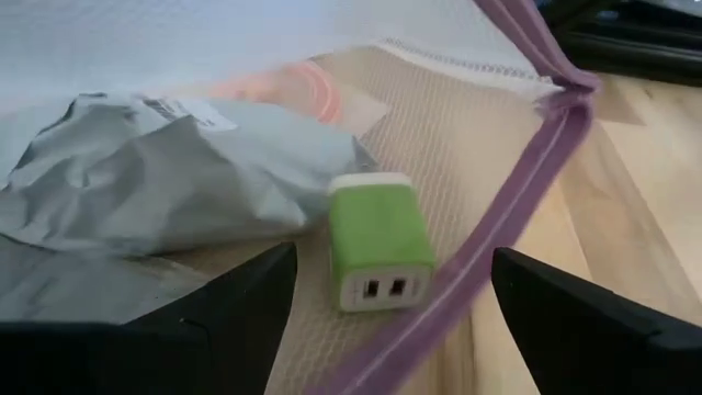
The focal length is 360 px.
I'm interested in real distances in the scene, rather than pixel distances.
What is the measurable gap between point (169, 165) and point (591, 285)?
0.12m

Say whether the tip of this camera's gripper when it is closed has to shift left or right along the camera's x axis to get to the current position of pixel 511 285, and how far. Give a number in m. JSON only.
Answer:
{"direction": "right", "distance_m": 0.029}

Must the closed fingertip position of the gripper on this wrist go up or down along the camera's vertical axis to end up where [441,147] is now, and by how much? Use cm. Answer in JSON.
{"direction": "up", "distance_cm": 4.8}

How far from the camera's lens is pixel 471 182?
0.18 meters

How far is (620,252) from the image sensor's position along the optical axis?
15.9cm

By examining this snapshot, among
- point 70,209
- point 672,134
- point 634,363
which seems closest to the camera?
point 634,363

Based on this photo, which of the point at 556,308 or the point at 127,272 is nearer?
the point at 556,308

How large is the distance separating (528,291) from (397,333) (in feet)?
0.17

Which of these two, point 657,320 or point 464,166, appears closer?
point 657,320

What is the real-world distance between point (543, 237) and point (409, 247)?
85 millimetres

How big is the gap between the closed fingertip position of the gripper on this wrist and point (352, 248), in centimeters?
1.2

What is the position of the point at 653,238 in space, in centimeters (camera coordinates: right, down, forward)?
(14.2, 1.8, 16.7)

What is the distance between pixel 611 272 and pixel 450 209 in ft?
0.24

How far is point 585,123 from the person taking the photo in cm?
23.2

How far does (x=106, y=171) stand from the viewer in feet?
0.35

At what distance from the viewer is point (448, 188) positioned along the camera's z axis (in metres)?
0.17

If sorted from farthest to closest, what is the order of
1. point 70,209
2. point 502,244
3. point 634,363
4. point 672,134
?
point 672,134 → point 502,244 → point 70,209 → point 634,363

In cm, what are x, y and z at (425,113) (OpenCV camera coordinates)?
(4.2, -5.2, 20.9)

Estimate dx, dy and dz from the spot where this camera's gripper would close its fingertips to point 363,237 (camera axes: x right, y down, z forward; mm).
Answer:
(-7, -8, 1)

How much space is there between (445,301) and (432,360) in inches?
0.90

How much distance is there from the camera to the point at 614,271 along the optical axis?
15.1cm

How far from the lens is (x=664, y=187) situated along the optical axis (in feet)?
0.64

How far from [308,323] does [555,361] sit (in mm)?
75

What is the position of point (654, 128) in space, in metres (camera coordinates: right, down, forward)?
(0.204, -0.049, 0.238)

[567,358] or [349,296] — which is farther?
[349,296]

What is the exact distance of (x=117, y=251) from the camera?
0.371 ft

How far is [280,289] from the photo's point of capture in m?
0.09
